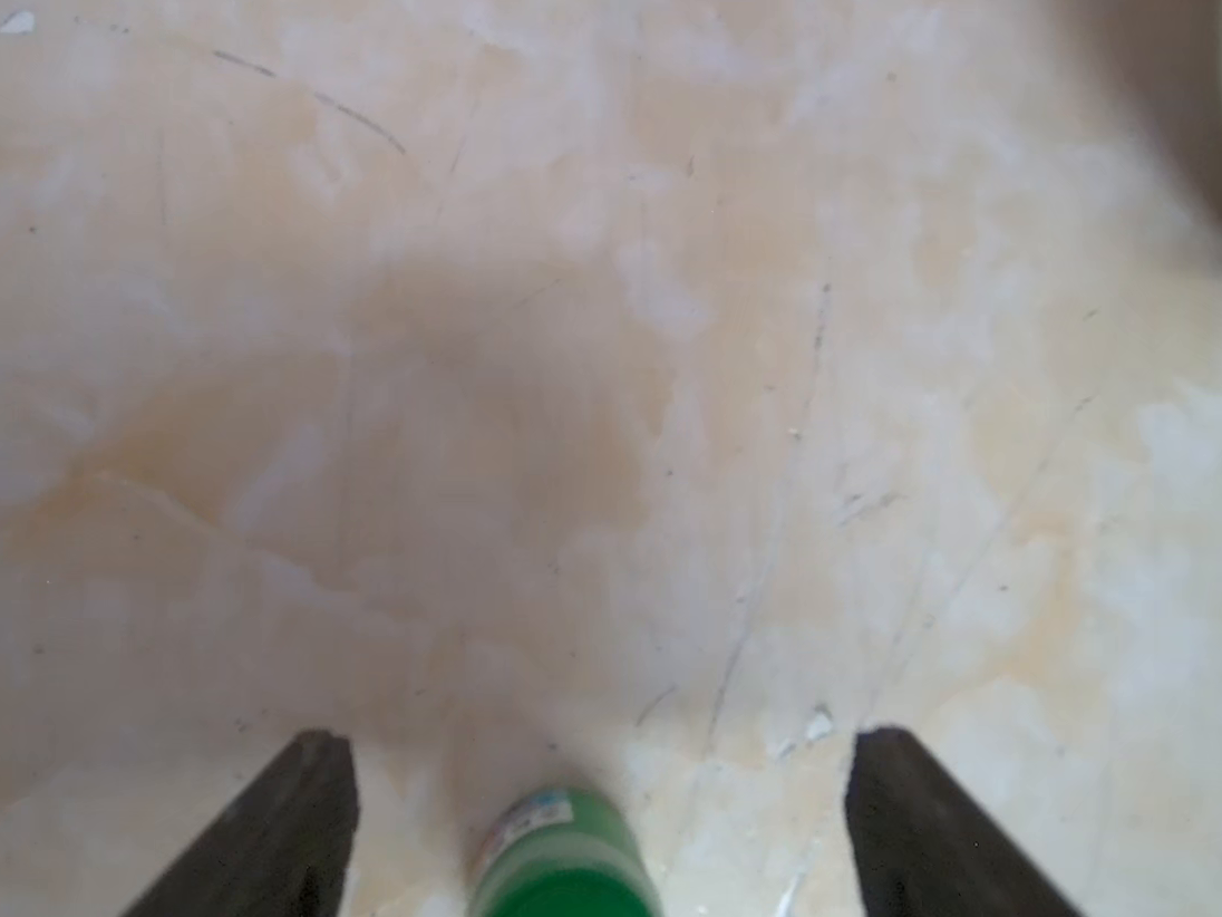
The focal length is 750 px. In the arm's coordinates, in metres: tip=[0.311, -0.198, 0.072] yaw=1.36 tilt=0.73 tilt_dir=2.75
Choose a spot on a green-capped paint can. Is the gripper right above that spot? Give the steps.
Green-capped paint can: at (568, 907)
Where the gripper would land: (549, 690)
Gap right in the picture ≈ 0.000 m
Gap up in the picture ≈ -0.023 m
Picture right, in the arm's axes = (cos(yaw), sin(yaw)) = (cos(1.36), sin(1.36)) = (0.209, 0.978)
Picture up, in the arm's axes = (-sin(yaw), cos(yaw)) = (-0.978, 0.209)
Move = gap right * picture right + gap up * picture up = 0.000 * (0.209, 0.978) + (-0.023) * (-0.978, 0.209) = (0.022, -0.005) m
Goal = tip + move = (0.311, -0.198) + (0.022, -0.005) = (0.333, -0.203) m
Length of the move = sqrt(0.022^2 + (-0.005)^2) = 0.023 m
Lined up (within 0.02 m)? 0.023 >= 0.02, so no
